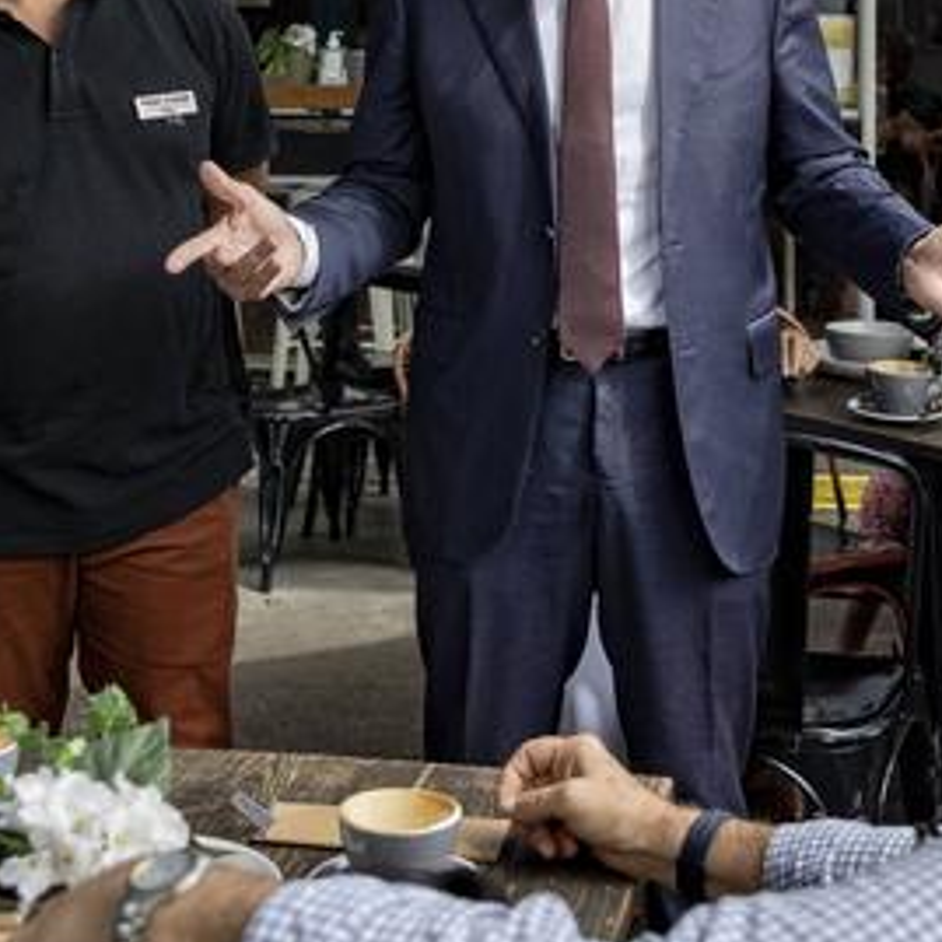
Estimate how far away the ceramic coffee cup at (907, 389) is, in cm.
425.8
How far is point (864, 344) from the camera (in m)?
4.738
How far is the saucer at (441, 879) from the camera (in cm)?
184.4
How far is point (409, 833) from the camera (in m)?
1.835
